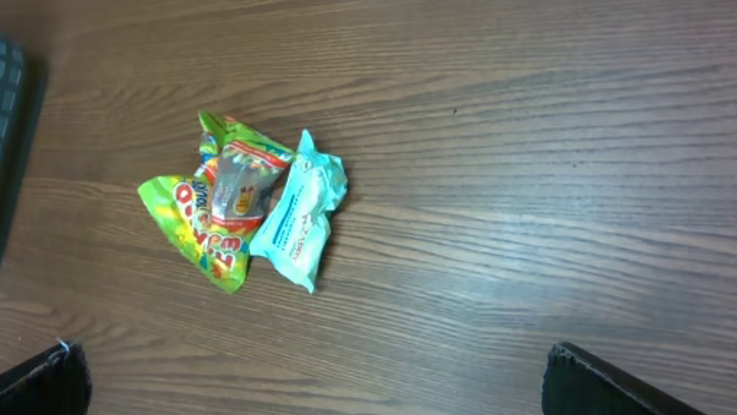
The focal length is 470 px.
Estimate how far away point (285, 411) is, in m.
0.431
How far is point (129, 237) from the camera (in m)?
0.549
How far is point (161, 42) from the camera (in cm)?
58.5
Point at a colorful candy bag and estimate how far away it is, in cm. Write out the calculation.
Location: (207, 206)
Edge pixels: (181, 252), (249, 128)
Size in the image = sqrt((249 - 181)^2 + (252 - 128)^2) = 141 px
Actual size: about 14.3 cm
Depth = focal length * actual size / size in the image = 470 * 14.3 / 141 = 47.7 cm
